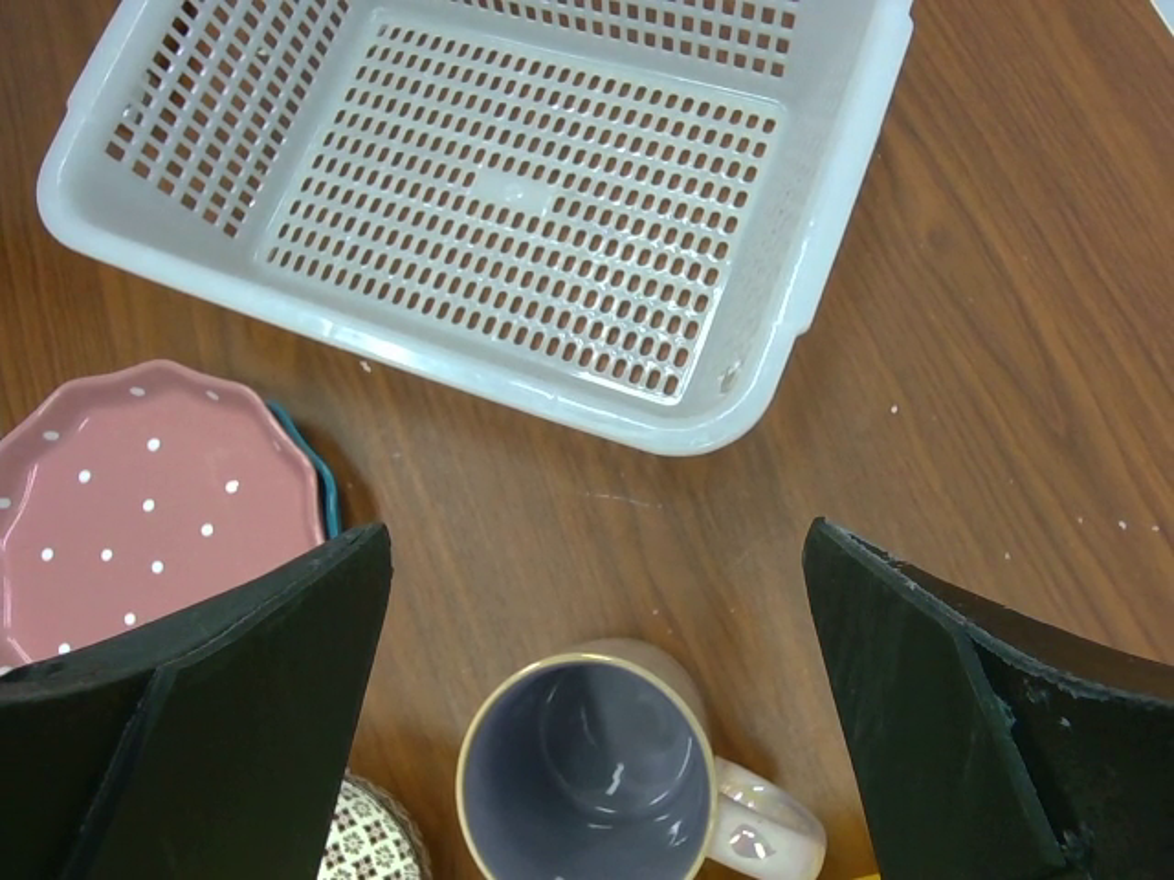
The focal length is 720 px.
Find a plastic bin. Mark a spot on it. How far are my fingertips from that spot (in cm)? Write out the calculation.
Where the fingertips would meet: at (594, 538), depth ~ 14.9 cm
Plastic bin: at (564, 209), depth ~ 39.9 cm
Forward = object depth - fingertip depth = 39.9 - 14.9 = 25.0 cm
Right of the fingertips ~ -2.0 cm
Down from the fingertips ~ -15.2 cm
Straight-line distance = sqrt(forward**2 + right**2 + down**2) = sqrt(25.0**2 + (-2.0)**2 + (-15.2)**2) = 29.3 cm
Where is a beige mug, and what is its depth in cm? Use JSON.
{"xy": [593, 778], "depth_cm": 33.6}
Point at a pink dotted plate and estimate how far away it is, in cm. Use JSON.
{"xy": [156, 490], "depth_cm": 37.1}
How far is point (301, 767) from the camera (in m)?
0.106
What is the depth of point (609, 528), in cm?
36.7
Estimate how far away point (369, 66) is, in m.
0.436
